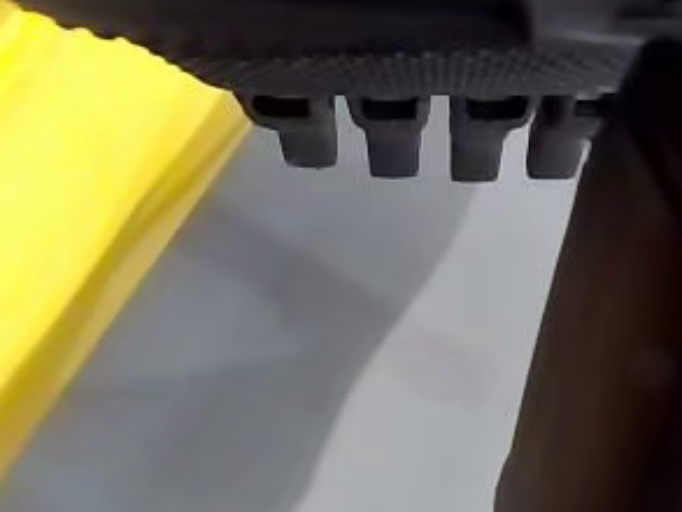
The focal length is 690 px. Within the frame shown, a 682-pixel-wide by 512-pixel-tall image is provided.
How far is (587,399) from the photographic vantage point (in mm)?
56

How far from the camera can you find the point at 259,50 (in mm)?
64

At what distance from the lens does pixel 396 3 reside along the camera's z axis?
54 millimetres

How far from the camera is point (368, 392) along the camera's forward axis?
0.65 metres

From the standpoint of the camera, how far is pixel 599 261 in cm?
5.6

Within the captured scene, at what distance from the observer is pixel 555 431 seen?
0.06 metres

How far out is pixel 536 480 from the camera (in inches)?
2.54

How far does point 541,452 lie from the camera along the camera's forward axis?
6.4cm
